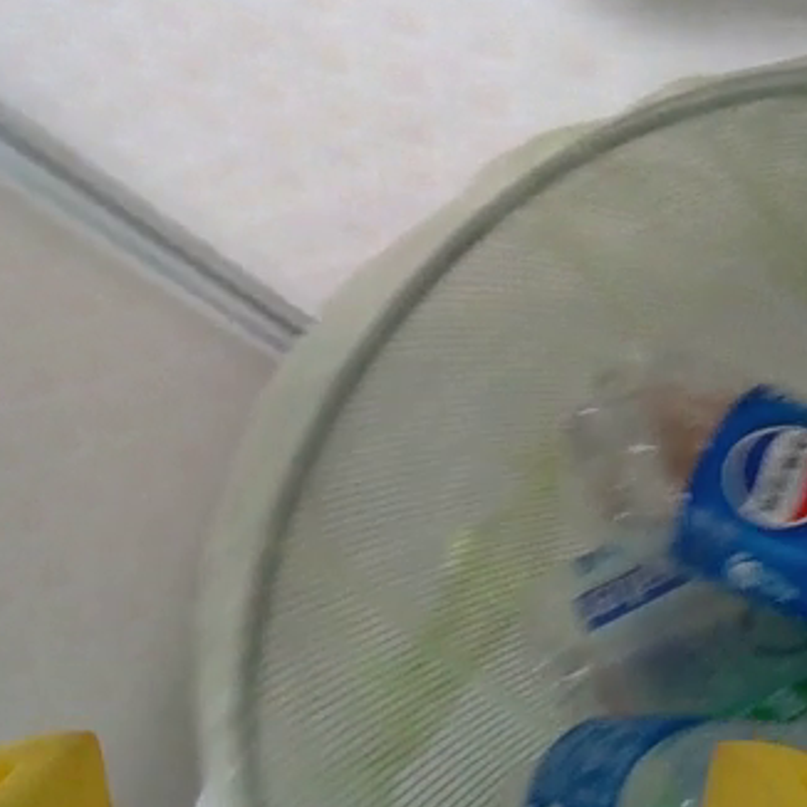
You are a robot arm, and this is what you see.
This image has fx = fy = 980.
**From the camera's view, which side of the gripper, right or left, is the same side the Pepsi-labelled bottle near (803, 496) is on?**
right

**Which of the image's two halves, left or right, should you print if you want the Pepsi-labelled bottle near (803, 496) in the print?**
right

